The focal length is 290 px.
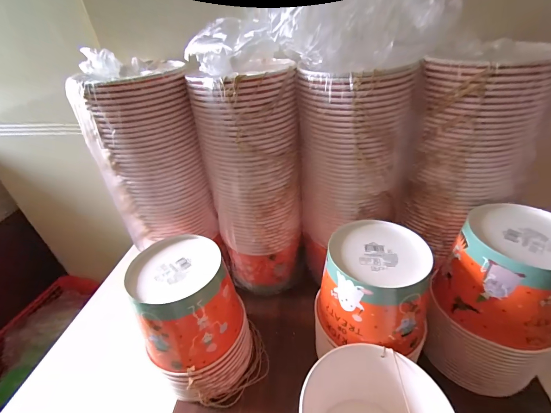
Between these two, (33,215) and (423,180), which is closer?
(423,180)

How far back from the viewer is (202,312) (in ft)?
1.231

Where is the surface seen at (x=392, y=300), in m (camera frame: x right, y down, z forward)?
(0.150, 0.121, 0.370)

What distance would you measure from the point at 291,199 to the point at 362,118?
176 mm

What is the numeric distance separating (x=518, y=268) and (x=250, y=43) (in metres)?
0.409

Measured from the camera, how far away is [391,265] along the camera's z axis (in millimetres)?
376

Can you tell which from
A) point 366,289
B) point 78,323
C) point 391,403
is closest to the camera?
point 366,289

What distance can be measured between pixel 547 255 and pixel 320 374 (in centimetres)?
33.5

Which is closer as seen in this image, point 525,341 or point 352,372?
point 525,341

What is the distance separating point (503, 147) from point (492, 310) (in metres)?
0.213

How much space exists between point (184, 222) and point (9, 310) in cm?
88.6

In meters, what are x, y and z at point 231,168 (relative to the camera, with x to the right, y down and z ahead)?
(-0.067, -0.058, 0.443)

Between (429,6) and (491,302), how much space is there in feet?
1.347

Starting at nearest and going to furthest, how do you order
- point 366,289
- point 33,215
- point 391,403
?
1. point 366,289
2. point 391,403
3. point 33,215

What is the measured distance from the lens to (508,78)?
13.16 inches

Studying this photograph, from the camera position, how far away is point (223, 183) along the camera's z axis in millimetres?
471

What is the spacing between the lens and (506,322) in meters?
0.368

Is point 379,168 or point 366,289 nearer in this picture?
point 366,289

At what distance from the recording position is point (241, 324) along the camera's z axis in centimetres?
46.5

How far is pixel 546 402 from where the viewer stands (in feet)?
1.406

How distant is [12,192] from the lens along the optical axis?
0.931m

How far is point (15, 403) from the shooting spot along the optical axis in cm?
47.9

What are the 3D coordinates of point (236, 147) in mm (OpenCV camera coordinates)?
(-57, -87, 425)
